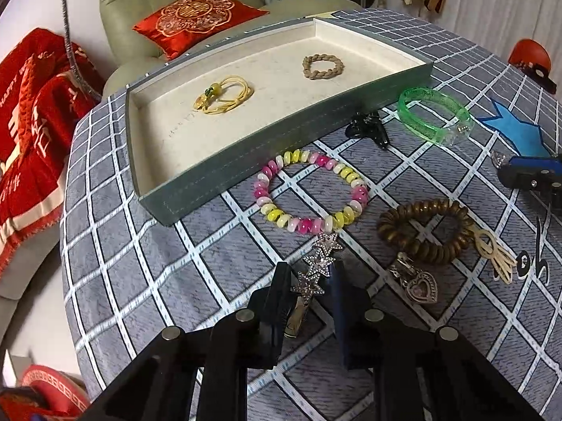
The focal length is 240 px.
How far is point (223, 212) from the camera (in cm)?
15.3
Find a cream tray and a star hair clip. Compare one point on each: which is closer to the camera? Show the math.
Cream tray: at (187, 156), depth ≈ 18.0 cm
Star hair clip: at (326, 243), depth ≈ 13.7 cm
Comparison: 13.7 < 18.0
Closer to the camera: star hair clip
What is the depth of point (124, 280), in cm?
12.8
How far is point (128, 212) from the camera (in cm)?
15.8
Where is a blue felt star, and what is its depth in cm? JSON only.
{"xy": [511, 125], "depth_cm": 20.3}
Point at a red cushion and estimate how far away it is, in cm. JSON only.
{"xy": [207, 11], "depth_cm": 62.7}
